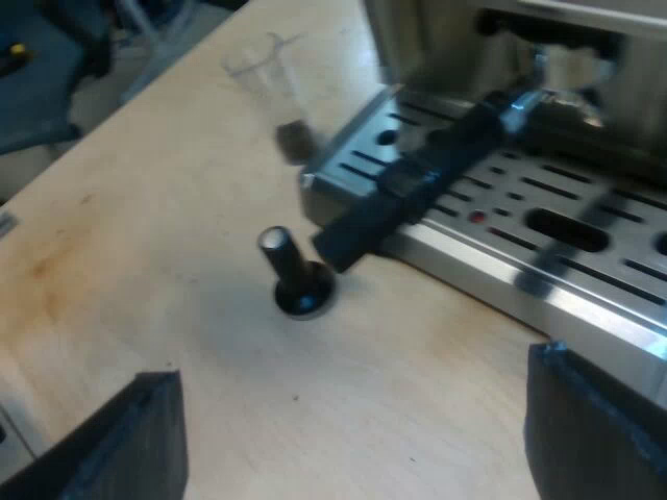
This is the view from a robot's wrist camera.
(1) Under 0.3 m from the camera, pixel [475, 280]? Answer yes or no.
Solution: no
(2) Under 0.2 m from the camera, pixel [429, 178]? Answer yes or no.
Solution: no
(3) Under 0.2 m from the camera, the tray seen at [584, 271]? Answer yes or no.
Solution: no
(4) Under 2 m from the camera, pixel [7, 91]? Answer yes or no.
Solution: yes
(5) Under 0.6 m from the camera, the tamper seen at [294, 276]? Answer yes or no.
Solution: yes
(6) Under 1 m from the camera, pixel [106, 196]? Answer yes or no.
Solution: yes
